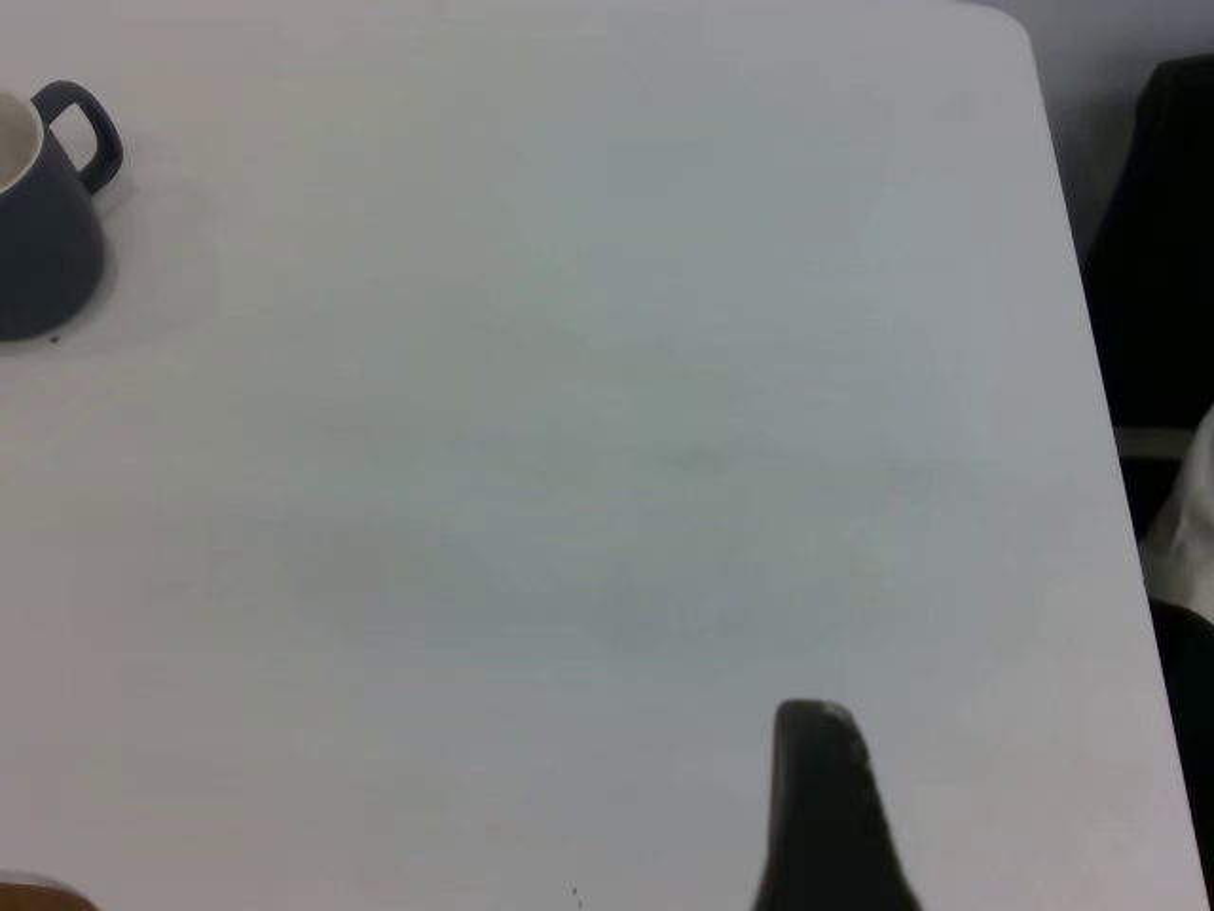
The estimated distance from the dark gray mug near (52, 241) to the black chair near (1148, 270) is 81.7 cm.
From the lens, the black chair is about 94.8 cm away.
